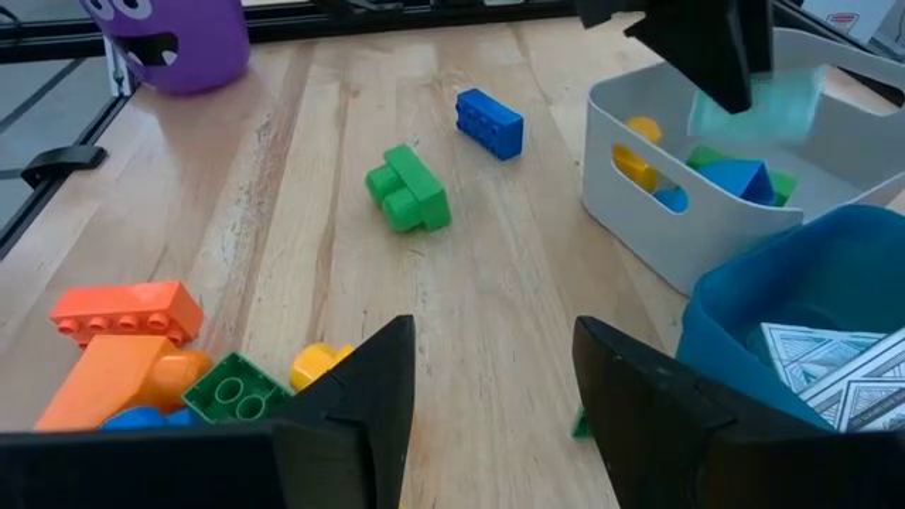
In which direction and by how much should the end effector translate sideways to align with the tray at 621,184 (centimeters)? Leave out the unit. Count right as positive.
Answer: +8.6
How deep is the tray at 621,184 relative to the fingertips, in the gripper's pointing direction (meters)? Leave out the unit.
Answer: 0.170
